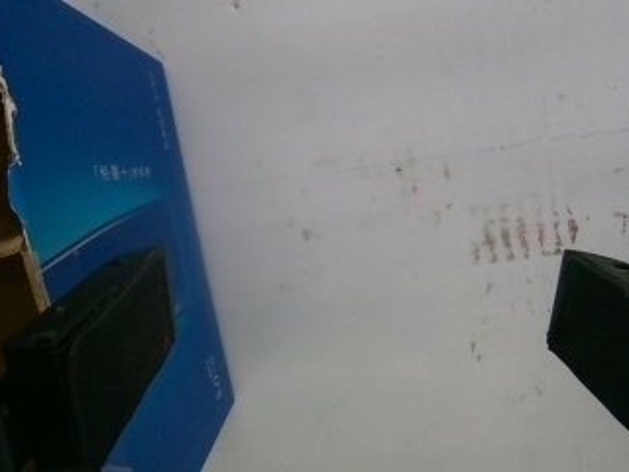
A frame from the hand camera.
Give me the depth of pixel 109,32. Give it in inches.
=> 8.4 inches
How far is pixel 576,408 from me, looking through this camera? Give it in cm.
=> 31.0 centimetres
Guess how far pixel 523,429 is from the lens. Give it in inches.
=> 12.4 inches
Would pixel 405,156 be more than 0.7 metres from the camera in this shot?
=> no
